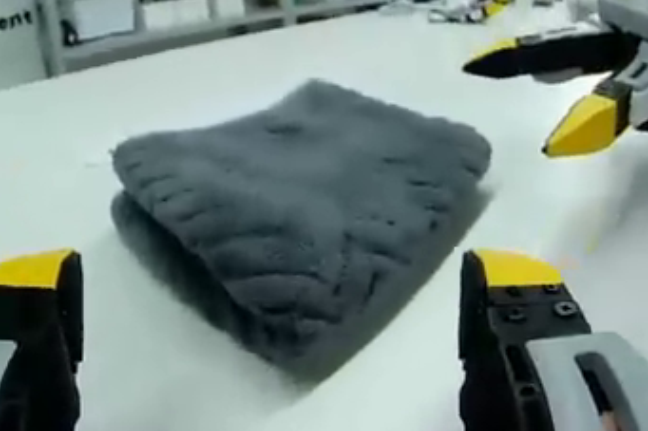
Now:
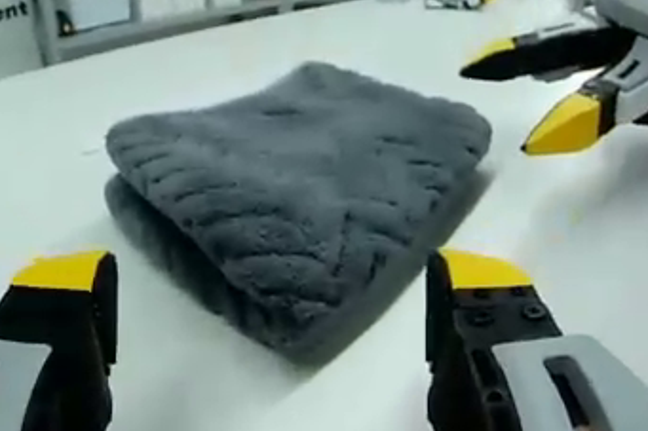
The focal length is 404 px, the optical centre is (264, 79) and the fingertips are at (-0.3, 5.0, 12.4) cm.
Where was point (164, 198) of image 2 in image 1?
[171, 217]
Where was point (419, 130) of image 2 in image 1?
[419, 150]
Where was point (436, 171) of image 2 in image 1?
[435, 192]
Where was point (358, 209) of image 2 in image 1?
[358, 229]
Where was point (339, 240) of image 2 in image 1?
[339, 259]
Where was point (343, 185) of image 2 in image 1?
[344, 204]
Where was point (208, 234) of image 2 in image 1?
[213, 253]
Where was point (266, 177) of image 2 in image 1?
[271, 197]
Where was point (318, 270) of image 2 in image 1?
[319, 289]
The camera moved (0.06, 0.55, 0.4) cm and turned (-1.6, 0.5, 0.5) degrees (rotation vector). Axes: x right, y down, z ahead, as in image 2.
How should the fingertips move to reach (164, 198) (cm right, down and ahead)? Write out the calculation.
Same point in image 1: (171, 217)
Lens distortion: small
Without the rotation = (171, 217) rotated by (1.6, -0.5, -0.5) degrees = (169, 206)
Parallax in y = 206 - 198 = 8 px, too small to triangulate
Depth ≈ 18.0 cm
Right of the camera ≈ -4.7 cm
Down from the camera ≈ 5.6 cm
From the fingertips = (right, down, depth) - fingertips = (-4.7, 5.6, 18.0) - (-0.3, 5.0, 12.4) = (-4.4, 0.6, 5.6) cm
Between the fingers? no
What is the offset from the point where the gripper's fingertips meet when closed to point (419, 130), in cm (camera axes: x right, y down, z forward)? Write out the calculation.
Same point in image 1: (419, 150)
Lens distortion: small
Without the rotation = (419, 150) rotated by (1.6, -0.5, -0.5) degrees = (415, 137)
Parallax in y = 137 - 130 = 7 px, too small to triangulate
Depth ≈ 23.9 cm
Right of the camera ≈ 9.7 cm
Down from the camera ≈ 3.2 cm
From the fingertips = (right, down, depth) - fingertips = (9.7, 3.2, 23.9) - (-0.3, 5.0, 12.4) = (10.0, -1.8, 11.5) cm
Between the fingers? no
